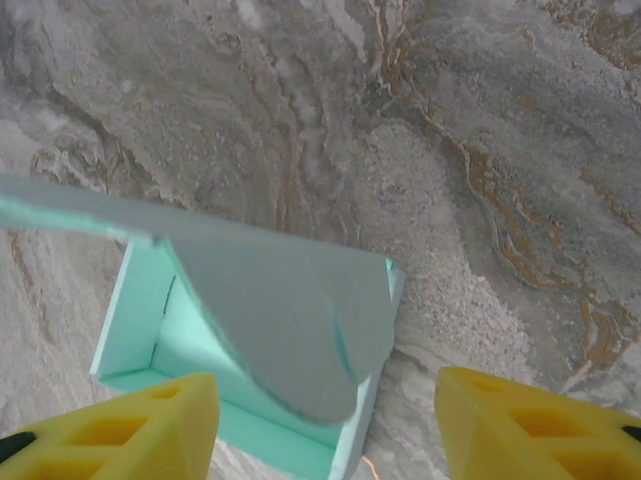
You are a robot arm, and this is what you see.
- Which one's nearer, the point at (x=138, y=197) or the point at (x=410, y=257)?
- the point at (x=410, y=257)
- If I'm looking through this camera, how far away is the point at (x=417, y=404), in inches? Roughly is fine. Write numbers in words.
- eight inches
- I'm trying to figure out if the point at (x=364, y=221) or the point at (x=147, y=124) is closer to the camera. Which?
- the point at (x=364, y=221)
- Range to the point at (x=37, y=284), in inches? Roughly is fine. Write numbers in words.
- twelve inches
